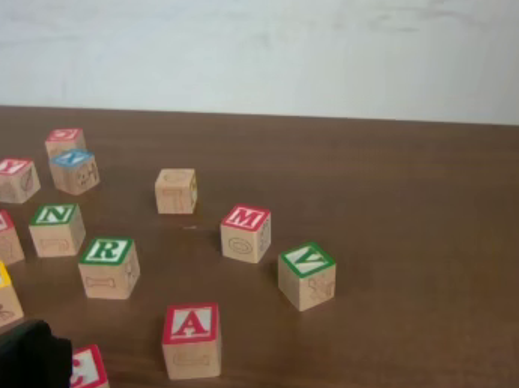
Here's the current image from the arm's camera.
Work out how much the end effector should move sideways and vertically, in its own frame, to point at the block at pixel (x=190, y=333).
6.1 centimetres left, 12.8 centimetres down.

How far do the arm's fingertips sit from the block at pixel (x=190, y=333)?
20.0 centimetres.

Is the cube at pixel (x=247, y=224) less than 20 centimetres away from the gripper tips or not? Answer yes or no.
No.

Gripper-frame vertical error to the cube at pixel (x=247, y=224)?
11.8 centimetres down.

